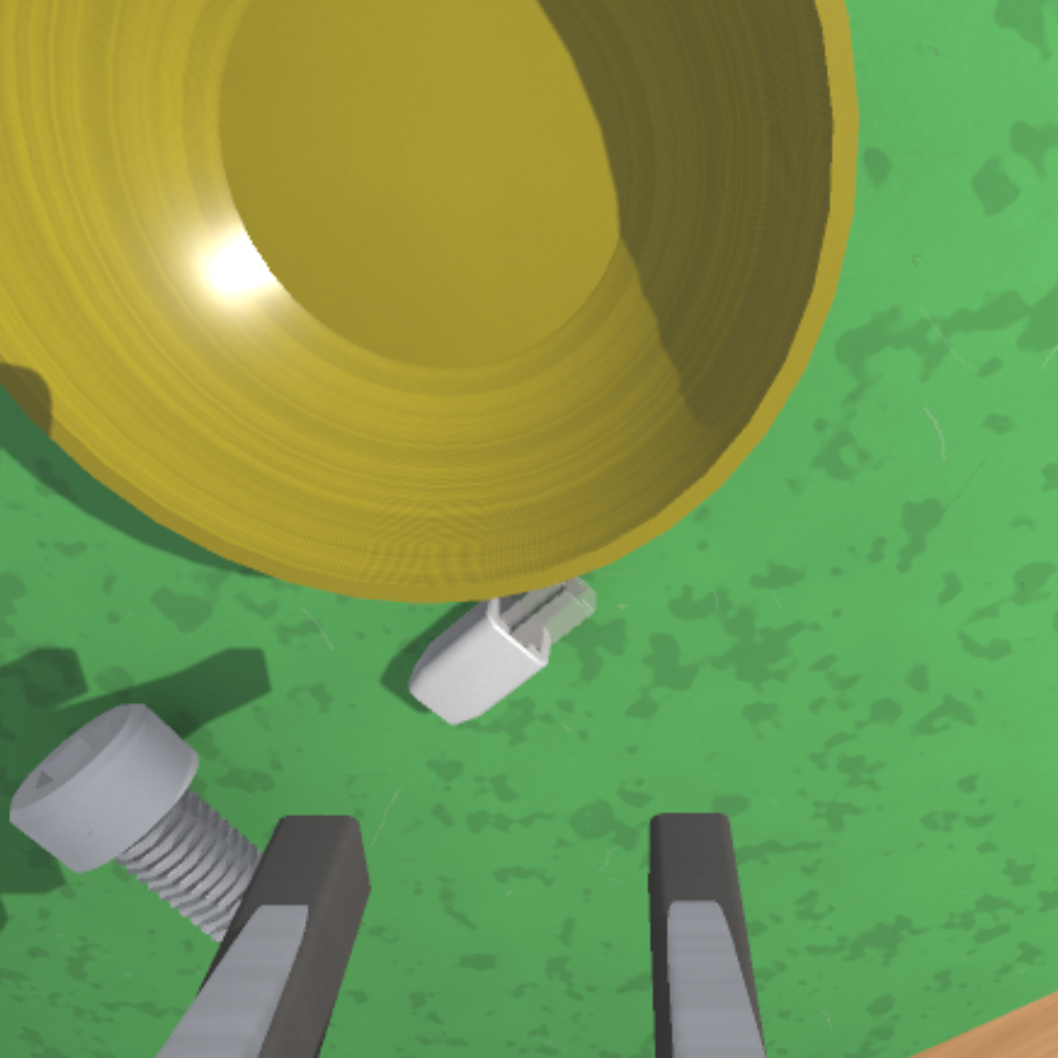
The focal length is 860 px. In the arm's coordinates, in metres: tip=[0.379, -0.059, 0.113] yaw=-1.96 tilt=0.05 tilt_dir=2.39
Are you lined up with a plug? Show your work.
Plug: pixel (496, 649)
Where the gripper would land: (559, 527)
Gap right in the picture ≈ -0.015 m
Gap up in the picture ≈ -0.035 m
Picture right, in the arm's axes = (cos(yaw), sin(yaw)) = (cos(-1.96), sin(-1.96)) = (-0.379, -0.925)
Picture up, in the arm's axes = (-sin(yaw), cos(yaw)) = (0.925, -0.379)
Move = gap right · picture right + gap up · picture up = -0.015 · (-0.379, -0.925) + (-0.035) · (0.925, -0.379) = (-0.027, 0.027) m
Target = tip + move = (0.379, -0.059) + (-0.027, 0.027) = (0.352, -0.032) m
Length of the move = √((-0.027)² + 0.027²) = 0.038 m
Lined up (within 0.02 m)? 0.038 ≥ 0.02, so no
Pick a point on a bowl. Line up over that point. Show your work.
Bowl: pixel (372, 200)
Where the gripper would land: (559, 527)
Gap right in the picture ≈ -0.030 m
Gap up in the picture ≈ 0.044 m
Picture right, in the arm's axes = (cos(yaw), sin(yaw)) = (cos(-1.96), sin(-1.96)) = (-0.379, -0.925)
Picture up, in the arm's axes = (-sin(yaw), cos(yaw)) = (0.925, -0.379)
Move = gap right · picture right + gap up · picture up = -0.030 · (-0.379, -0.925) + 0.044 · (0.925, -0.379) = (0.052, 0.011) m
Target = tip + move = (0.379, -0.059) + (0.052, 0.011) = (0.431, -0.048) m
Length of the move = √(0.052² + 0.011²) = 0.053 m
Lined up before moving (within 0.02 m)? 0.053 ≥ 0.02, so no
